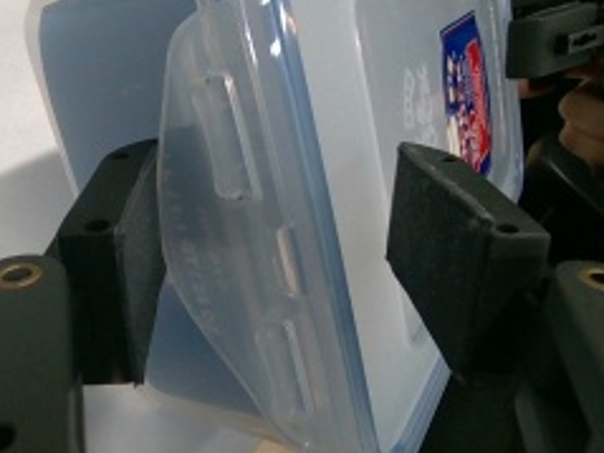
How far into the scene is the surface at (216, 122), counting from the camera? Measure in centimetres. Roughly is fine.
10 cm
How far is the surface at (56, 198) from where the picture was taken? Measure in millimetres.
156 mm
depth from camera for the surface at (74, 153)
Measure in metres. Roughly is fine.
0.14 m
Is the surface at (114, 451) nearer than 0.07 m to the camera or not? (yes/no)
no
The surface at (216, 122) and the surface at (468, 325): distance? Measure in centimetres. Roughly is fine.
5 cm
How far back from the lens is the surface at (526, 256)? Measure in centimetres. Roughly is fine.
8 cm
